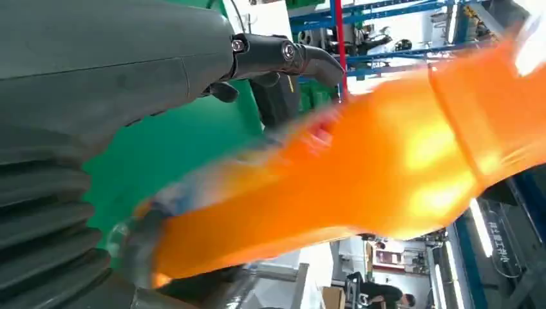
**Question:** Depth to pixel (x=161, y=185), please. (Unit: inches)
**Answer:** 18.6 in

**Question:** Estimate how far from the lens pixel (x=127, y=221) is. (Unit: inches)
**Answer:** 15.6 in

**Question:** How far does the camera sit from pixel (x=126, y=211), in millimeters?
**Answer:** 398 mm

